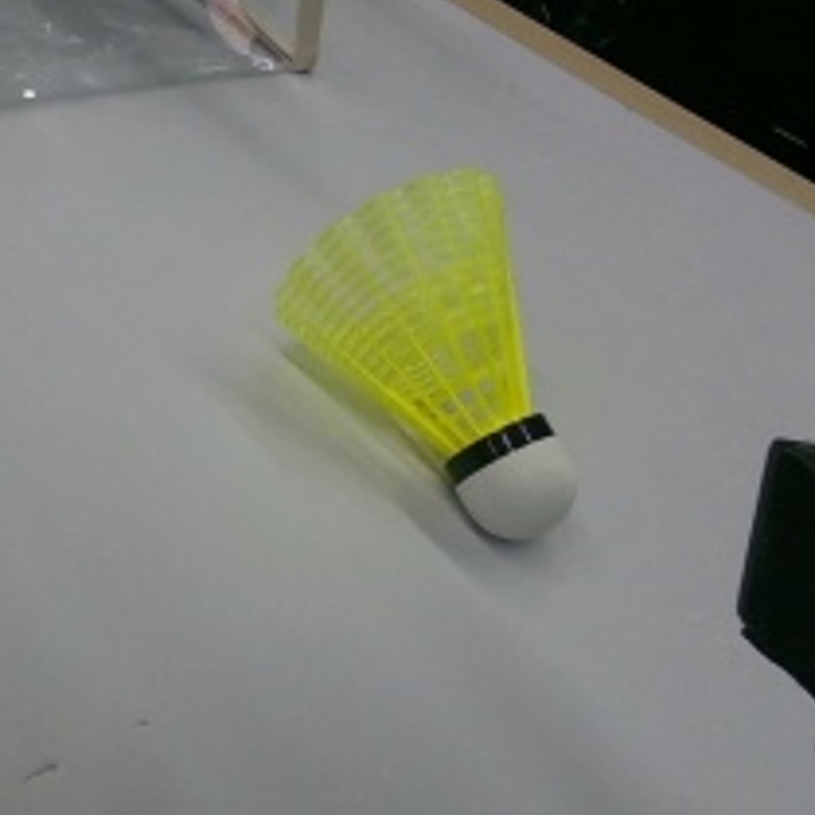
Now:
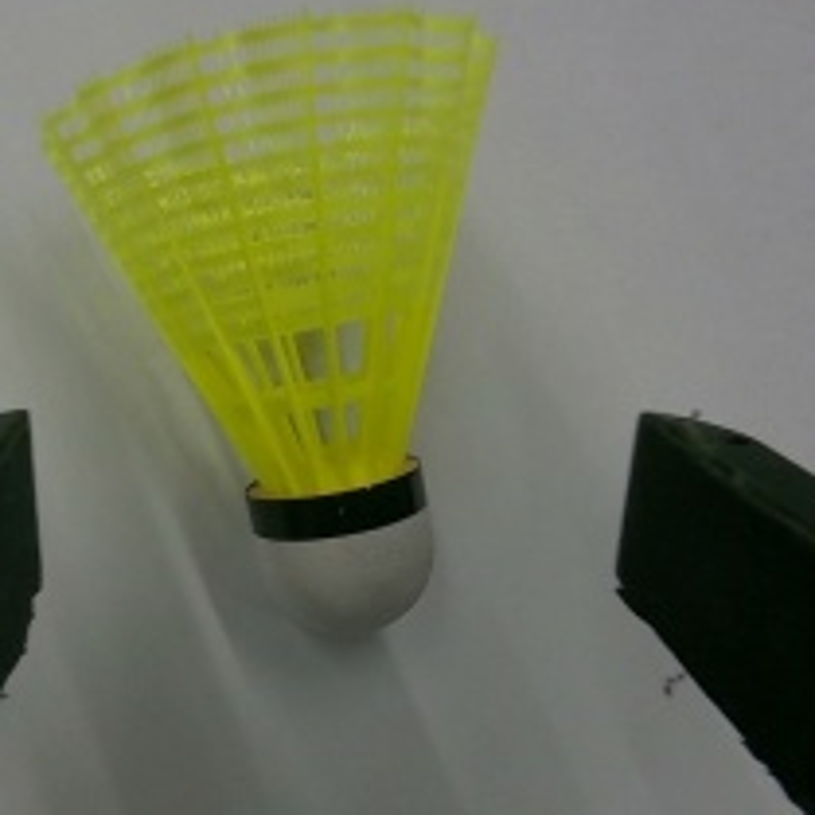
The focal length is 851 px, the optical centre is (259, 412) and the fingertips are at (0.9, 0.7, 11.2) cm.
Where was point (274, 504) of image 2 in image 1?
[464, 449]
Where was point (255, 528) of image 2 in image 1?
[448, 488]
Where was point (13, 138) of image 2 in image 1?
[234, 323]
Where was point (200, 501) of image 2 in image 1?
[405, 494]
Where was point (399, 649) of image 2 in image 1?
[562, 565]
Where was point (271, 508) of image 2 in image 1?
[462, 453]
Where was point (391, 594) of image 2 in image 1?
[551, 500]
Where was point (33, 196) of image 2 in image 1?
[246, 353]
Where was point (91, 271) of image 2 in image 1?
[290, 386]
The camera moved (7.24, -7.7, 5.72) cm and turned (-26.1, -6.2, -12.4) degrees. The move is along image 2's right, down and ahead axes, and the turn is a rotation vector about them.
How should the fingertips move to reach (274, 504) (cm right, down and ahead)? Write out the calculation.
Same point in image 1: (464, 449)
Lens distortion: small
Corrected for the turn = (464, 449) rotated by (26.1, 6.2, 12.4) degrees = (617, 99)
Disparity in y = 99 − 504 = -405 px
Pixels from centre = 99 − 412 = -313 px
Depth = (focal length × move down − pixels from centre × move ahead) ÷ disparity = (851 × (-7.7) − (-313) × 5.72) ÷ (-405) = (-6552.7 − (-1790.36)) ÷ (-405) = -4762.34 ÷ (-405) = 11.8 cm
Right of the camera = (x − centre x) × depth ÷ focal length = (274 − 259) × 11.8 ÷ 851 = 0.2 cm
Down from the camera = (y − centre y) × depth ÷ focal length = (504 − 412) × 11.8 ÷ 851 = 1.3 cm
From the fingertips = (right, down, depth) − fingertips = (0.2, 1.3, 11.8) − (0.9, 0.7, 11.2) = (-0.7, 0.6, 0.6) cm
Is that point where the fingertips would close? yes
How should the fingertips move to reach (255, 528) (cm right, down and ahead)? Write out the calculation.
Same point in image 1: (448, 488)
Lens distortion: small
Corrected for the turn = (448, 488) rotated by (26.1, 6.2, 12.4) degrees = (584, 140)
Disparity in y = 140 − 528 = -388 px
Pixels from centre = 140 − 412 = -272 px
Depth = (focal length × move down − pixels from centre × move ahead) ÷ disparity = (851 × (-7.7) − (-272) × 5.72) ÷ (-388) = (-6552.7 − (-1555.84)) ÷ (-388) = -4996.86 ÷ (-388) = 12.9 cm
Right of the camera = (x − centre x) × depth ÷ focal length = (255 − 259) × 12.9 ÷ 851 = -0.1 cm
Down from the camera = (y − centre y) × depth ÷ focal length = (528 − 412) × 12.9 ÷ 851 = 1.8 cm
From the fingertips = (right, down, depth) − fingertips = (-0.1, 1.8, 12.9) − (0.9, 0.7, 11.2) = (-1.0, 1.1, 1.7) cm
Is that point where the fingertips would close? maybe
